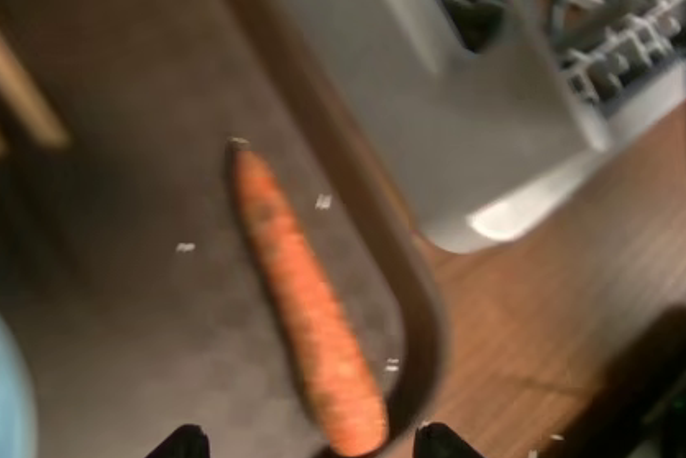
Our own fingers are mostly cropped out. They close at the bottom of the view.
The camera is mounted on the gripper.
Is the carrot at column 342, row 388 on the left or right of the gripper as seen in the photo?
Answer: Right.
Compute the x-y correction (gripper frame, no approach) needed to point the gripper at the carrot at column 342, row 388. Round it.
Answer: 0.01 metres to the right and 0.06 metres down.
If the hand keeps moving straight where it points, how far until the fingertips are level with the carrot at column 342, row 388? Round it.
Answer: Approximately 0.09 metres.
